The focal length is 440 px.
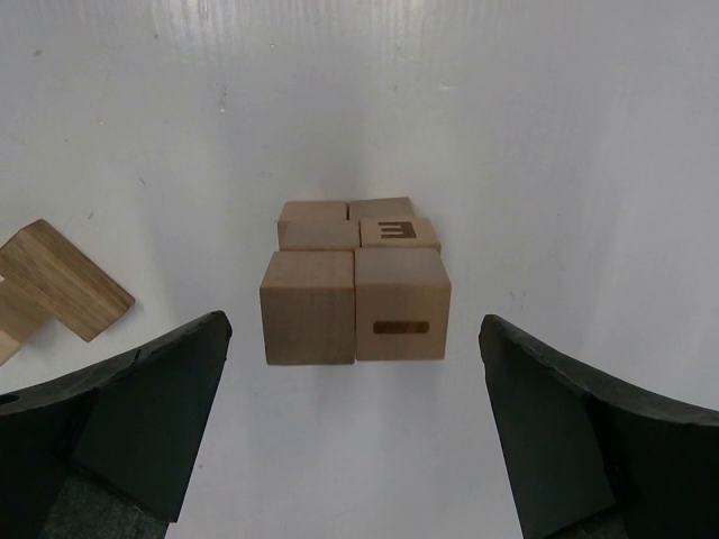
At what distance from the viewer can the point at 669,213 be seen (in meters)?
0.226

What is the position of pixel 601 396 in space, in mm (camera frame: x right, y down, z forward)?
(41, 23, 78)

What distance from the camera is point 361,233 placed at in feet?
0.576

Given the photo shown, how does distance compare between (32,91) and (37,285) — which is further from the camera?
(37,285)

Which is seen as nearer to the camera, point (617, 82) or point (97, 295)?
point (617, 82)

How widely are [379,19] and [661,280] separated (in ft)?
0.664

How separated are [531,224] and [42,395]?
210mm

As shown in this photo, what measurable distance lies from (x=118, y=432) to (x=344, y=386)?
7.40 inches

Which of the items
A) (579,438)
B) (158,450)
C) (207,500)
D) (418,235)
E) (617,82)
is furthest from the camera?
(207,500)

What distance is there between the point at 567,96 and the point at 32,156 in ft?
0.810

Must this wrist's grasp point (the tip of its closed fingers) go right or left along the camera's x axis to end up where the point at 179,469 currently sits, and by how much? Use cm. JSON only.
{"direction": "left", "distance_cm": 4.4}

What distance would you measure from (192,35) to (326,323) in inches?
5.34

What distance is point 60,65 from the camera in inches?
7.30

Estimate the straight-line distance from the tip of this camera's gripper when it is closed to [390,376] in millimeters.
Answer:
127

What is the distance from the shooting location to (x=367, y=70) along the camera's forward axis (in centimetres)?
19.1

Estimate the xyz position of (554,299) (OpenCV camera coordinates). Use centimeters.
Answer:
(10.4, 1.8, 24.6)

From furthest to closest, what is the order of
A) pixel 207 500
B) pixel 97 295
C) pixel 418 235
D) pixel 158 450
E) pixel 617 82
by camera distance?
pixel 207 500
pixel 97 295
pixel 617 82
pixel 418 235
pixel 158 450

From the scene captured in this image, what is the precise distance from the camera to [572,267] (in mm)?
238

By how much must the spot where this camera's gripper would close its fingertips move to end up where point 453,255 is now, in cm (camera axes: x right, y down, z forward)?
(5.0, -2.5, 8.3)

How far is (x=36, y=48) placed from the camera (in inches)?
7.19

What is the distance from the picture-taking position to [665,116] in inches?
8.06

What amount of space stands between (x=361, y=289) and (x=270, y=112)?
0.342 ft

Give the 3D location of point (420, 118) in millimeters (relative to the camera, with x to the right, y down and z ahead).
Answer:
(24, -68, 201)

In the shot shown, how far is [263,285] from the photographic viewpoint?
5.43 inches

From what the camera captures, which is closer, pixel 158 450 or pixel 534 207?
pixel 158 450

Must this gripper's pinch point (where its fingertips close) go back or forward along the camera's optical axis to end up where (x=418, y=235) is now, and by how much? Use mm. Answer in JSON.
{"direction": "forward", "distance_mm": 23}

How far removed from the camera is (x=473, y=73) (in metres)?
0.193
